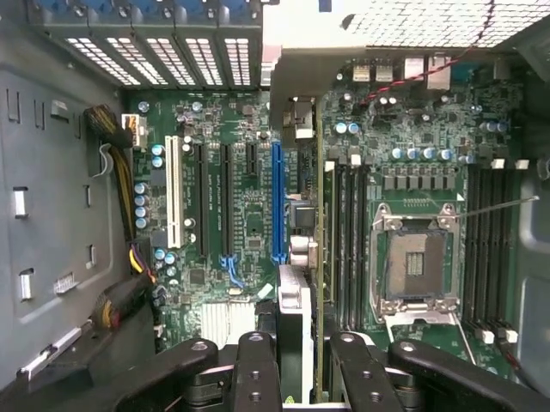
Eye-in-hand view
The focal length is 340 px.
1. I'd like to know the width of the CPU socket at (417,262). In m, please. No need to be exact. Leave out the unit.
0.08
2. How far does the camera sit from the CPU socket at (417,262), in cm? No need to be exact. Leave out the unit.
29
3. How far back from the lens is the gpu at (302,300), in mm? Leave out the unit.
122
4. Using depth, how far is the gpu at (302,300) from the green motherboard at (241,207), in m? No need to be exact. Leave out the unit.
0.16
